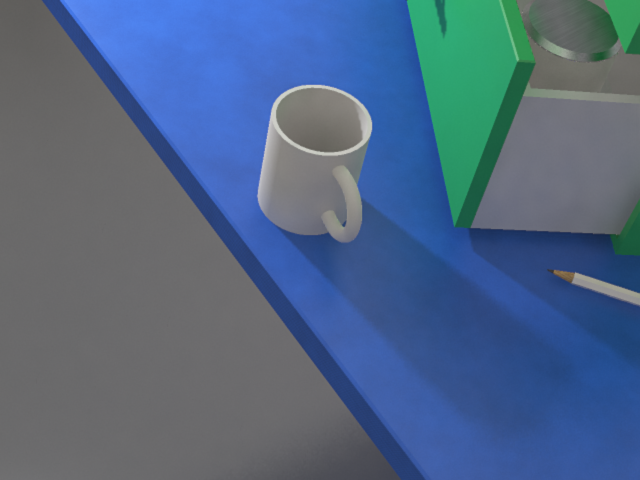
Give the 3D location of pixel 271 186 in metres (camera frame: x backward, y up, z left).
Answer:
(-0.755, 0.037, 0.033)

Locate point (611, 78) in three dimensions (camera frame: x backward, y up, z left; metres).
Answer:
(-0.918, 0.135, -0.244)

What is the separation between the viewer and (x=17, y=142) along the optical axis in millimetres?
1747

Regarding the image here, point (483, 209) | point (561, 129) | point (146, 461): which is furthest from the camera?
point (146, 461)

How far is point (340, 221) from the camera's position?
2.554 feet

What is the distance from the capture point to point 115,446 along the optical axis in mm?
1428

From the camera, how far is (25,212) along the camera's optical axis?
1657mm

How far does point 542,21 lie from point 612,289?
19.6cm

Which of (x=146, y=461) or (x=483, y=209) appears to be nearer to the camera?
(x=483, y=209)

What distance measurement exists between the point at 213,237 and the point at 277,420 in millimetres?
332

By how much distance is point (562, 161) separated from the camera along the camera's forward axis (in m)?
0.75

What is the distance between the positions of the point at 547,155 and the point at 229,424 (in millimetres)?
842

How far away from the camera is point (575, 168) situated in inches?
29.63

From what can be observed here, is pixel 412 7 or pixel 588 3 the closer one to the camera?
pixel 588 3

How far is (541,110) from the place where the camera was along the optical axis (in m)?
0.71

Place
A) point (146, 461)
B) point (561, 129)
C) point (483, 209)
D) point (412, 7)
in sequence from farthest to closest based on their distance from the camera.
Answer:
point (146, 461), point (412, 7), point (483, 209), point (561, 129)

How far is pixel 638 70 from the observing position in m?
0.87

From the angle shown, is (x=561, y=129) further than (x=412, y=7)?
No

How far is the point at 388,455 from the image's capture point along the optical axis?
69.3 cm

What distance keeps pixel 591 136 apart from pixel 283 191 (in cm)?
20.9

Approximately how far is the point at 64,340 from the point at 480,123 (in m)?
0.94

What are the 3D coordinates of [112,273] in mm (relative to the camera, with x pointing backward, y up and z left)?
(-1609, -49, 304)

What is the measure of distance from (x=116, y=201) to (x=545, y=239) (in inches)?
40.00
